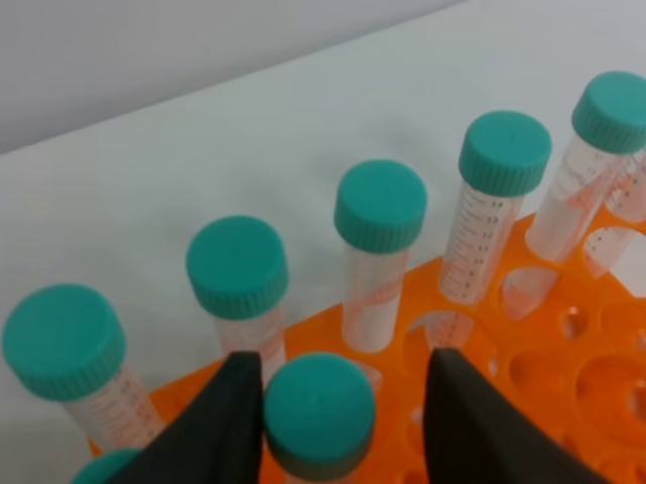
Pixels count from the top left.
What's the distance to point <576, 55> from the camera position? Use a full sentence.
The distance between the lens and point <576, 55> is 14.4 inches.

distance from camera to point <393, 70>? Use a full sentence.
Relative to the camera, point <393, 70> sits at a depth of 14.1 inches.

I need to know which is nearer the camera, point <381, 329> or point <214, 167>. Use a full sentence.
Between point <381, 329> and point <214, 167>, the one closer to the camera is point <381, 329>.

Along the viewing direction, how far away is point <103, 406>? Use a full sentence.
Measured from the camera, point <103, 406> is 5.1 inches away.

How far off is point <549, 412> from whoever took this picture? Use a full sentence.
The range from the camera to point <549, 412> is 7.4 inches.

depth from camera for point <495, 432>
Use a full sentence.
The depth at point <495, 432> is 3.3 inches.

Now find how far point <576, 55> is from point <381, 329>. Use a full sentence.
The segment joining point <381, 329> and point <576, 55> has a length of 10.6 inches.

